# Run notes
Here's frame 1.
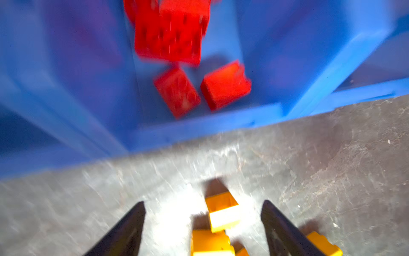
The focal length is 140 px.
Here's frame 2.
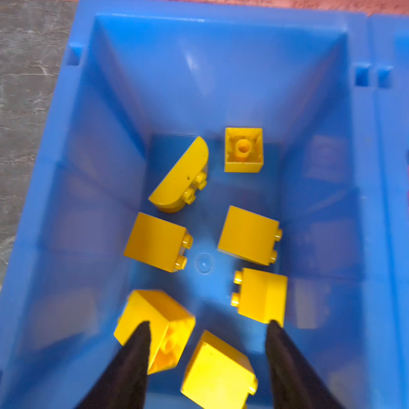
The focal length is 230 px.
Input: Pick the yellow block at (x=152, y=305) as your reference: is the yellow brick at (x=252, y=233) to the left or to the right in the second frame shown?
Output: right
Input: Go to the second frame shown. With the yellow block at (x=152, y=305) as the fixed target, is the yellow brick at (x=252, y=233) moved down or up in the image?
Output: down
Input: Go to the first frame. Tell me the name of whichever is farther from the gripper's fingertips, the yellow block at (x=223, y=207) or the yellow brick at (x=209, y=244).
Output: yellow brick
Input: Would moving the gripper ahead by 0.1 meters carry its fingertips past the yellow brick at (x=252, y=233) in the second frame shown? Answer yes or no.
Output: yes
